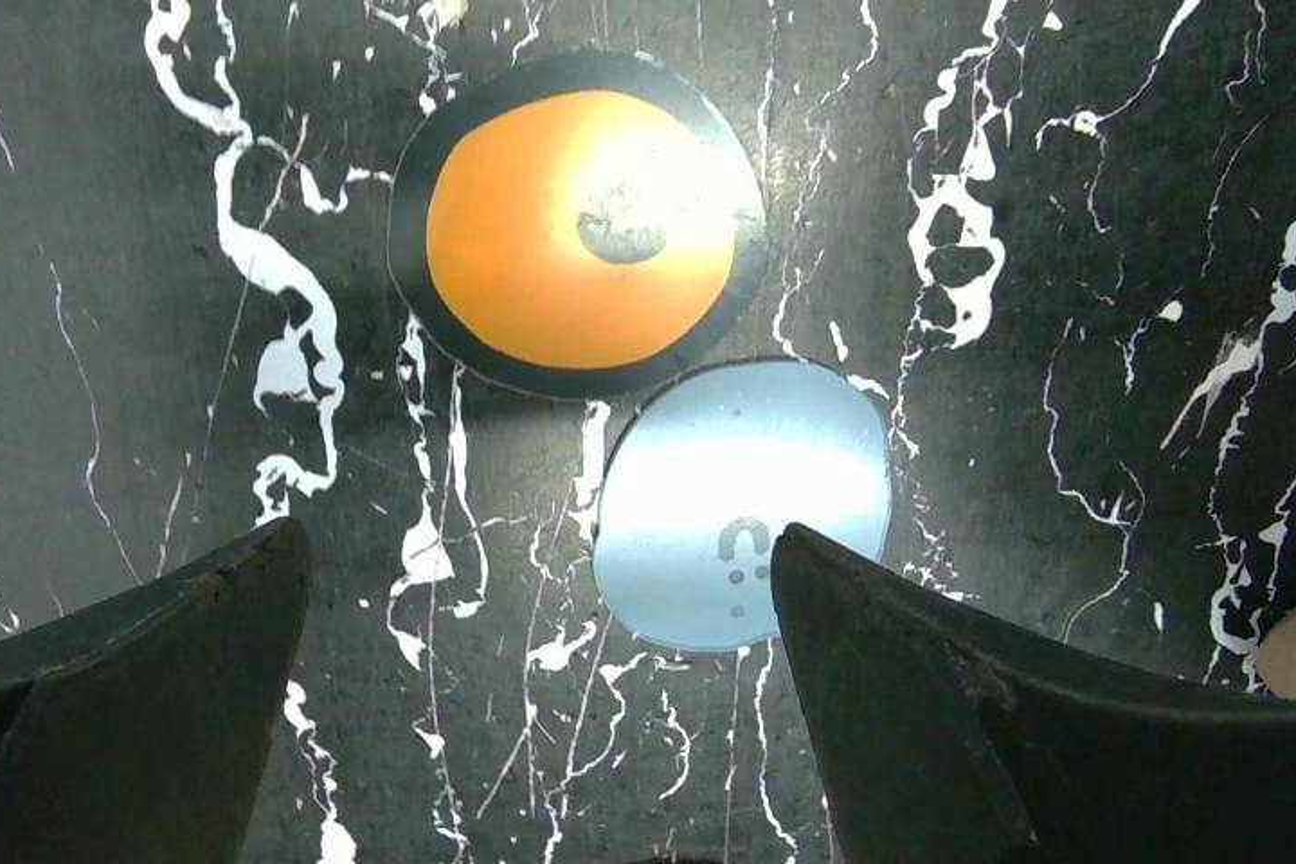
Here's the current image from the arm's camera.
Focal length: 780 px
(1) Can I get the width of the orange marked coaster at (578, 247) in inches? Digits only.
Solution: 3.5
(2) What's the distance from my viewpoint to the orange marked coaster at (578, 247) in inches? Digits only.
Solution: 7.5
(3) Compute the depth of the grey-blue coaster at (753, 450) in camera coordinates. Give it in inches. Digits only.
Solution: 8.3
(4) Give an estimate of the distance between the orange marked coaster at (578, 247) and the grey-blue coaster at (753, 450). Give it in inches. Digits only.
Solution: 2.8
